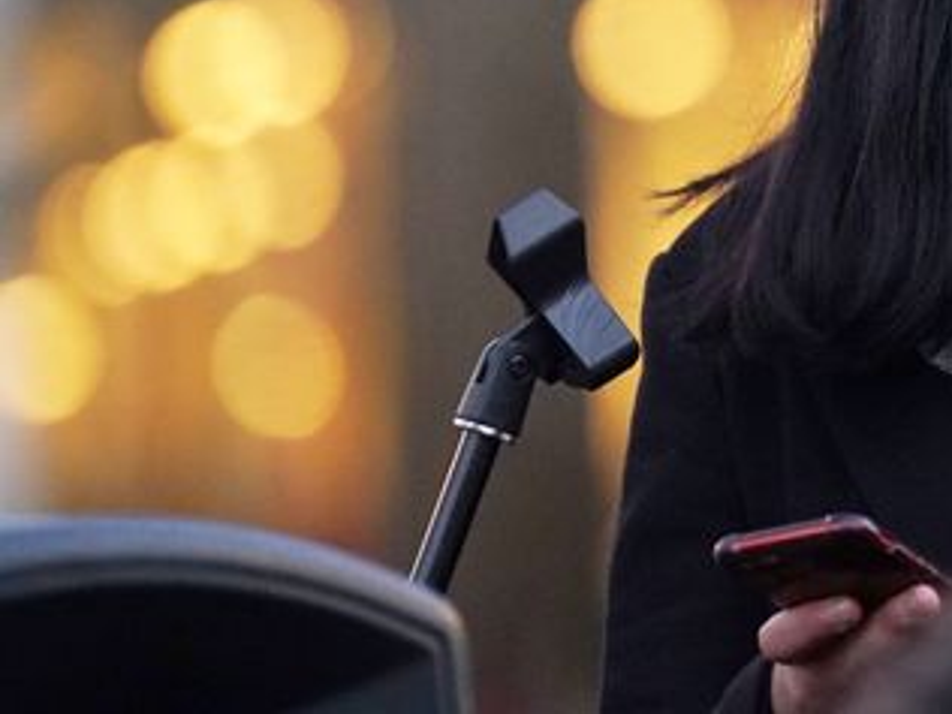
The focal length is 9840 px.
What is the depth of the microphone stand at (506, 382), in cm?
568.4
